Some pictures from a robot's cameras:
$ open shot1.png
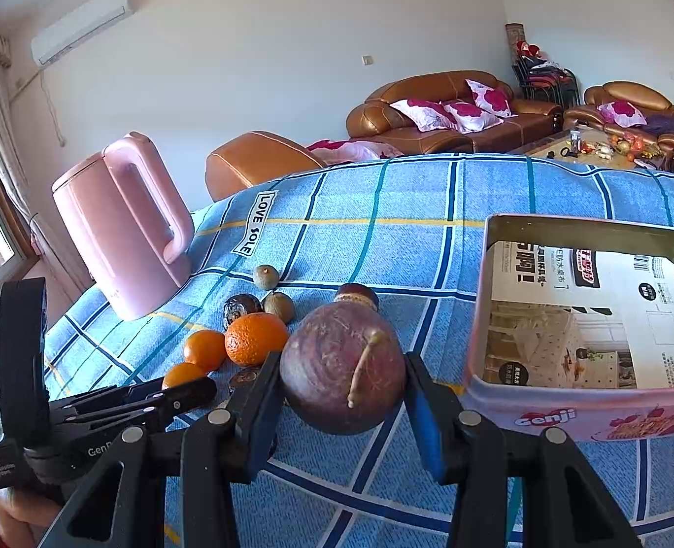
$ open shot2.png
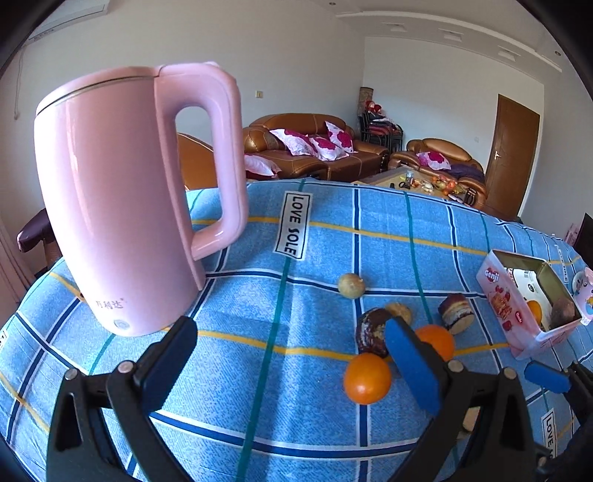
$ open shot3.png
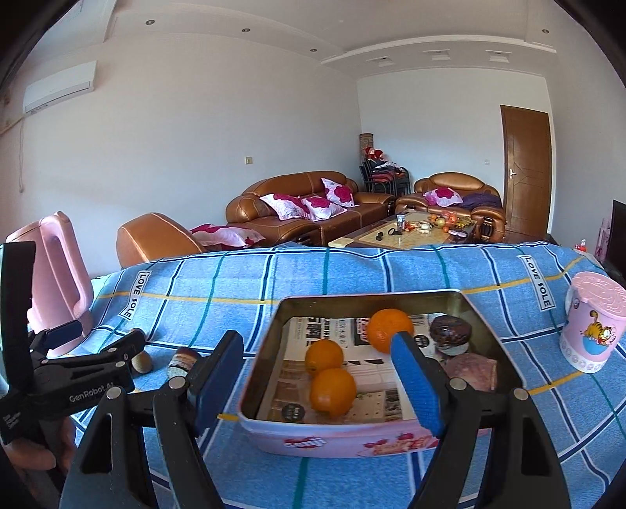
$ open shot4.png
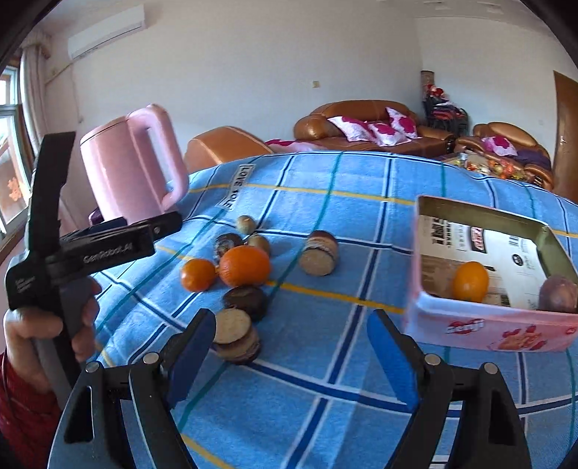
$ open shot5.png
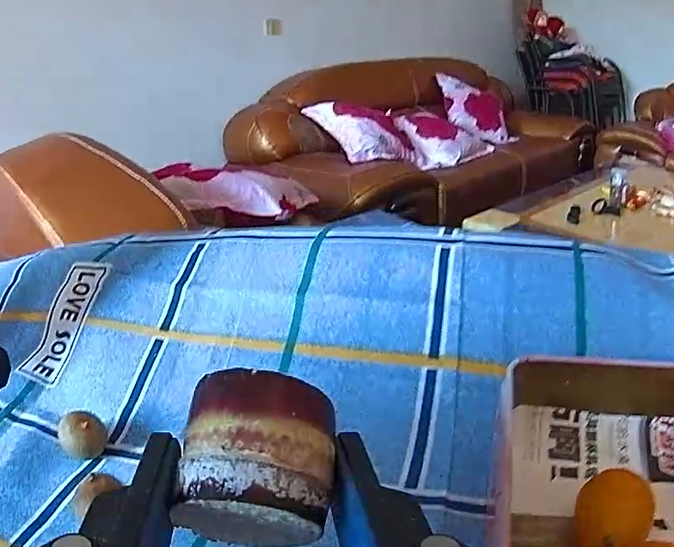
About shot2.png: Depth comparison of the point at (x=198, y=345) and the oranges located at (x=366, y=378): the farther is the point at (x=198, y=345).
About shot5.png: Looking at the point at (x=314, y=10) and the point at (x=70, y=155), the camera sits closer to the point at (x=70, y=155).
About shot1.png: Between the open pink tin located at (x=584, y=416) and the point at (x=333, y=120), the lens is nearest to the open pink tin located at (x=584, y=416).
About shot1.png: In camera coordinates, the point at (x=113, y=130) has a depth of 152.3 centimetres.
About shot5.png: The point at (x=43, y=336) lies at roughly 31.7 centimetres from the camera.
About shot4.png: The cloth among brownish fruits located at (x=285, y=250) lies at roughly 25.3 centimetres from the camera.
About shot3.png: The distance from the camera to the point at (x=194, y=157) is 200.1 centimetres.
